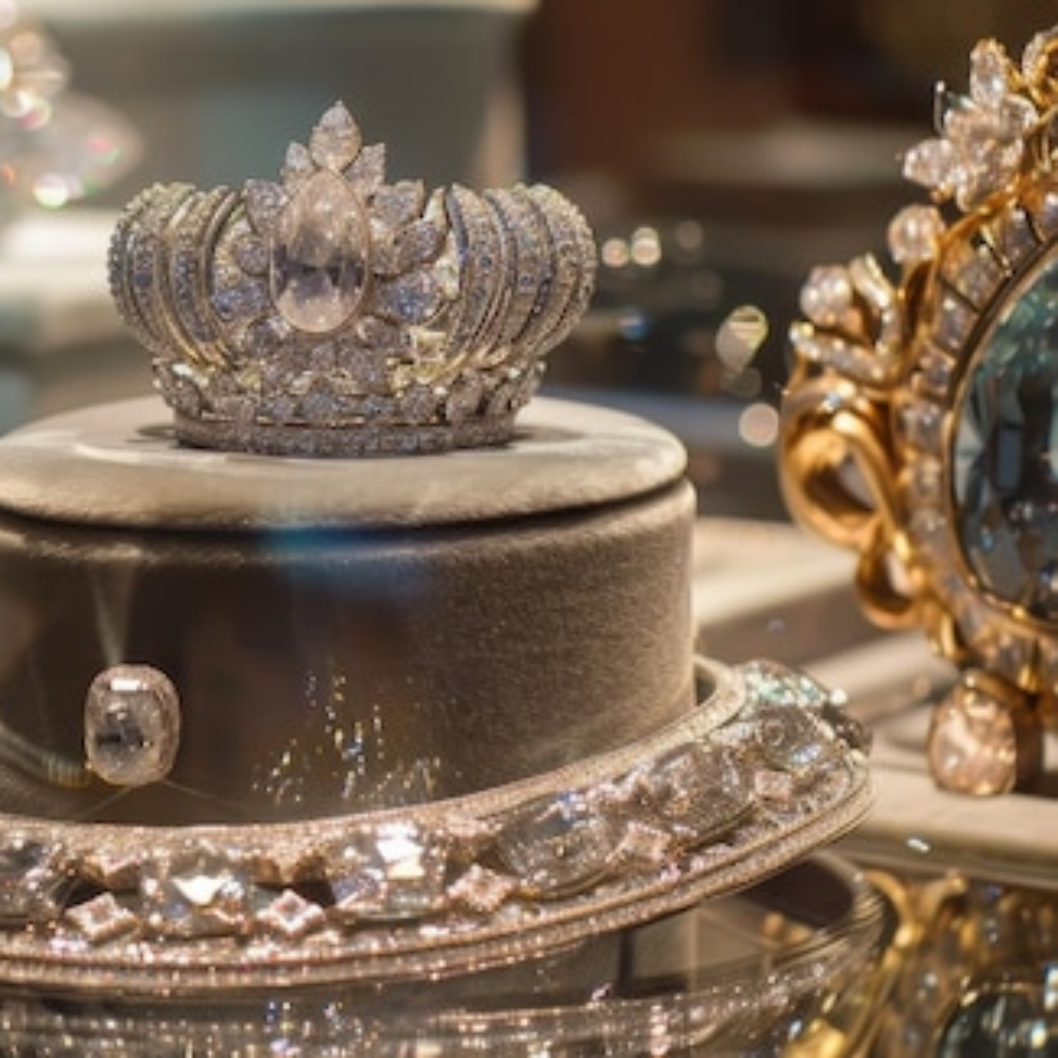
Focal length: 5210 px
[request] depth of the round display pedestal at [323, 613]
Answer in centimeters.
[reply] About 77.9 centimeters from the camera.
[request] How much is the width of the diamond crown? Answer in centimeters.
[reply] 7.3 centimeters wide.
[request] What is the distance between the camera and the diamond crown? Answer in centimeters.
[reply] Around 80.6 centimeters.
